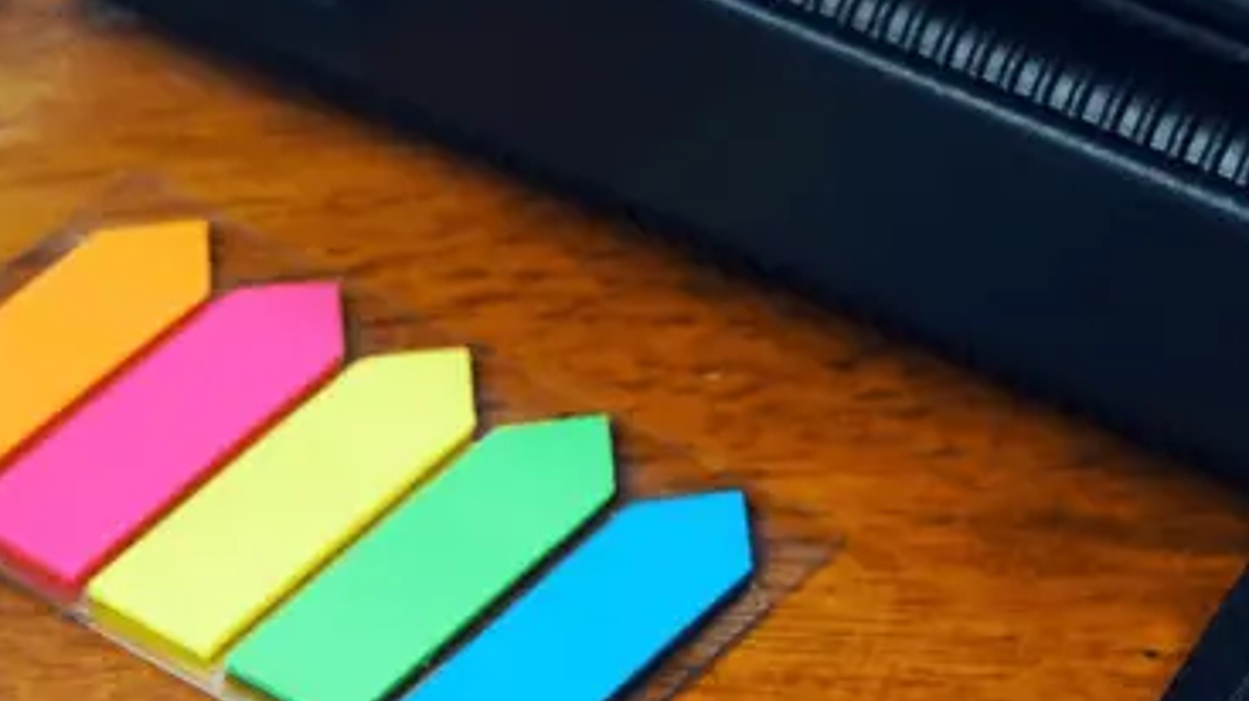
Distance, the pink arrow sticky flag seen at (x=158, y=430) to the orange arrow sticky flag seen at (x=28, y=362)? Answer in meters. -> about 0.014 m
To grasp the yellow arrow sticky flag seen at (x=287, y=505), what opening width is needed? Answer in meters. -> about 0.011 m
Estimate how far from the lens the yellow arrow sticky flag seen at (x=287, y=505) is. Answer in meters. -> about 0.511 m
